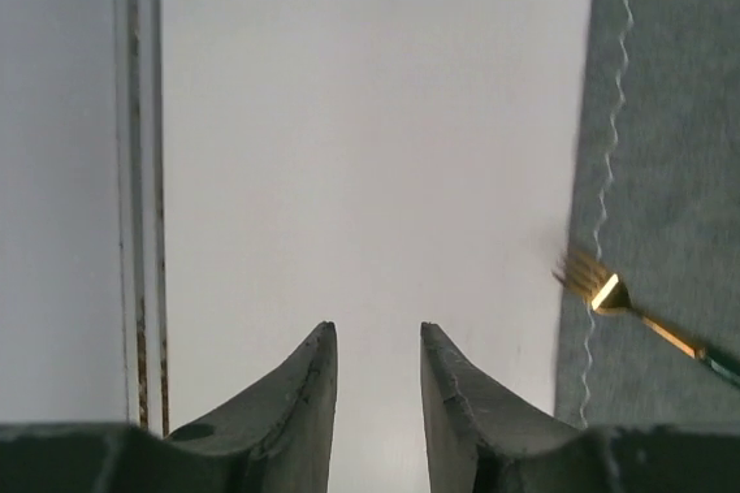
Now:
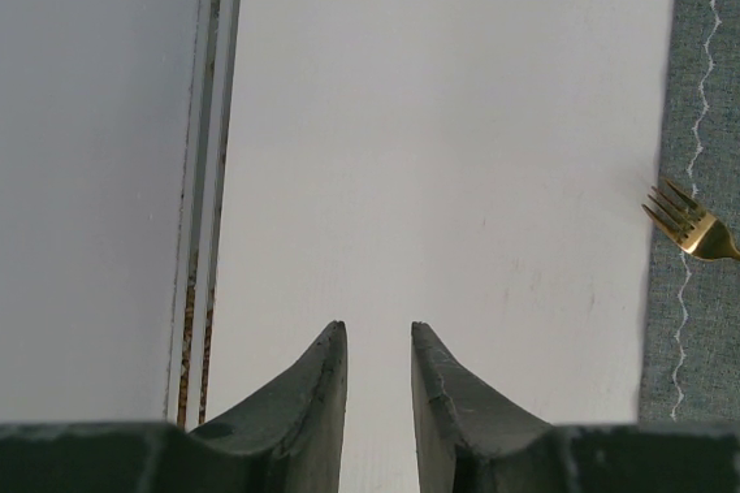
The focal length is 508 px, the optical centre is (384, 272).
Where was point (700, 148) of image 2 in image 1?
[605, 214]
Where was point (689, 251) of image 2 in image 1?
[595, 306]
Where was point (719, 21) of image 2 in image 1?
[623, 98]
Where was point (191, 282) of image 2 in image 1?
[140, 329]
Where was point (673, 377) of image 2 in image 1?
[580, 412]
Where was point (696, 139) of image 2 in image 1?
[602, 206]
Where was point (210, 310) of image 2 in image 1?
[163, 361]
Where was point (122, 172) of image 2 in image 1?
[57, 239]
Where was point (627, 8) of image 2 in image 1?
[542, 80]
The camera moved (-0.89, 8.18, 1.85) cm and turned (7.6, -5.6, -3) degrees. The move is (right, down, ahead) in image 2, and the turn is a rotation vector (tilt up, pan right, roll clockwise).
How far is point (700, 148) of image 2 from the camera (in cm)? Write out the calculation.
Match in image 1: (605, 214)
Lens distortion: small
Without the rotation = (605, 214) rotated by (-7.6, 5.6, 3) degrees = (667, 294)
Parallax in y = 294 − 148 = 146 px
Pixels from centre = 294 − 272 = 22 px
Depth = (focal length × move down − pixels from centre × move ahead) ÷ parallax = (508 × 8.18 − 22 × 1.85) ÷ 146 = (4155.44 − 40.7) ÷ 146 = 4114.74 ÷ 146 = 28.2 cm
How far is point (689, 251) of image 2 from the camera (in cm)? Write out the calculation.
Match in image 1: (595, 306)
Lens distortion: small
Without the rotation = (595, 306) rotated by (-7.6, 5.6, 3) degrees = (657, 391)
Parallax in y = 391 − 251 = 140 px
Pixels from centre = 391 − 272 = 119 px
Depth = (focal length × move down − pixels from centre × move ahead) ÷ parallax = (508 × 8.18 − 119 × 1.85) ÷ 140 = (4155.44 − 220.15) ÷ 140 = 3935.29 ÷ 140 = 28.1 cm
